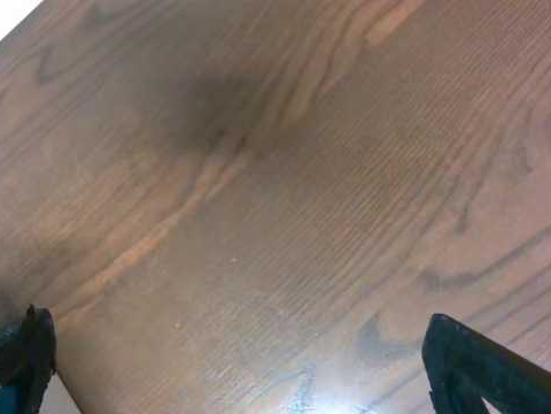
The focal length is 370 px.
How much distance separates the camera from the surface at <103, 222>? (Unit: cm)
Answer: 37.5
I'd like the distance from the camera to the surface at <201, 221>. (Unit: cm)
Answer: 36.4
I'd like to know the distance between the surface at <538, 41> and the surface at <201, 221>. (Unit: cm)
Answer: 35.4
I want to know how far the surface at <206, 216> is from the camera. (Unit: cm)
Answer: 36.4
